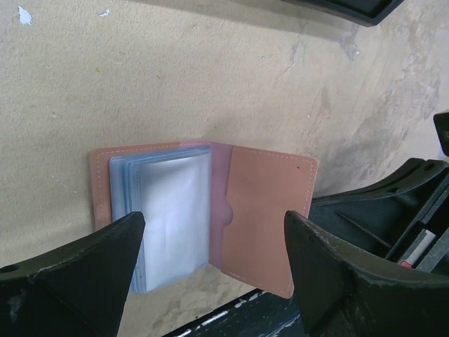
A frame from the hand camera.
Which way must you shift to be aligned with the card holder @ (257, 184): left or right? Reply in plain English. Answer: That's right.
